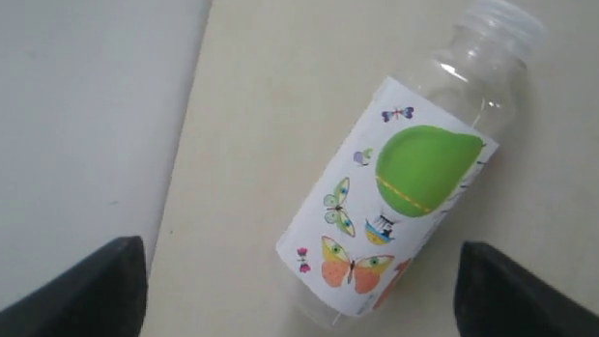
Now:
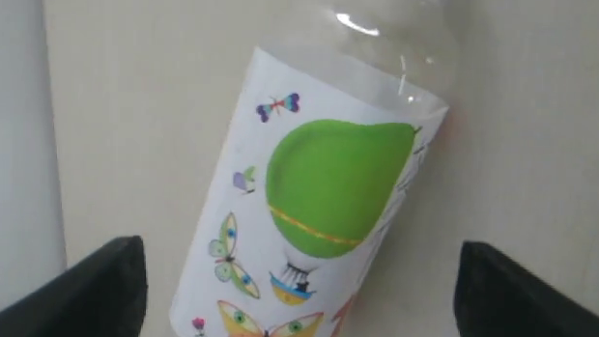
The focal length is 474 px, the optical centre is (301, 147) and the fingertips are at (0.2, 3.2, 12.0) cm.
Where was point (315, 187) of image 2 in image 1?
[411, 167]
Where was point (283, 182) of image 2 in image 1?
[390, 161]
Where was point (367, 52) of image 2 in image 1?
[460, 92]
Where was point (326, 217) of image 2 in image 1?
[413, 188]
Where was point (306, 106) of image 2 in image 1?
[417, 116]
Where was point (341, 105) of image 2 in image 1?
[441, 118]
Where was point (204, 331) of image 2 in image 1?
[305, 257]
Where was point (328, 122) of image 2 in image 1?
[430, 127]
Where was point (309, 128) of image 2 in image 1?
[416, 129]
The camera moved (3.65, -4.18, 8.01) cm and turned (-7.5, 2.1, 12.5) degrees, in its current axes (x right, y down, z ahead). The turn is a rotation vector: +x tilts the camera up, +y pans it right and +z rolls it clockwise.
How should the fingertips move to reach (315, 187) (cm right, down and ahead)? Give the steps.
Same point in image 1: (411, 167)
Lens distortion: small
Without the rotation = (411, 167) rotated by (7.5, -2.1, -12.5) degrees = (389, 83)
Parallax in y = 83 − 187 = -104 px
Pixels from centre = 83 − 147 = -64 px
Depth = (focal length × move down − pixels from centre × move ahead) / parallax = (474 × (-4.18) − (-64) × 8.01) / (-104) = (-1981.32 − (-512.64)) / (-104) = -1468.68 / (-104) = 14.1 cm
Right of the camera = (x − centre x) × depth / focal length = (315 − 301) × 14.1 / 474 = 0.4 cm
Down from the camera = (y − centre y) × depth / focal length = (187 − 147) × 14.1 / 474 = 1.2 cm
Offset = (right, down, depth) − fingertips = (0.4, 1.2, 14.1) − (0.2, 3.2, 12.0) = (0.2, -2.0, 2.1) cm
Would closing now pinch that exact spot? no
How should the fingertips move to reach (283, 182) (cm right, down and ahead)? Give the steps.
Same point in image 1: (390, 161)
Lens distortion: small
Without the rotation = (390, 161) rotated by (7.5, -2.1, -12.5) degrees = (367, 82)
Parallax in y = 82 − 182 = -100 px
Pixels from centre = 82 − 147 = -65 px
Depth = (focal length × move down − pixels from centre × move ahead) / parallax = (474 × (-4.18) − (-65) × 8.01) / (-100) = (-1981.32 − (-520.65)) / (-100) = -1460.67 / (-100) = 14.6 cm
Right of the camera = (x − centre x) × depth / focal length = (283 − 301) × 14.6 / 474 = -0.6 cm
Down from the camera = (y − centre y) × depth / focal length = (182 − 147) × 14.6 / 474 = 1.1 cm
Offset = (right, down, depth) − fingertips = (-0.6, 1.1, 14.6) − (0.2, 3.2, 12.0) = (-0.8, -2.1, 2.6) cm
Would closing now pinch that exact spot? no
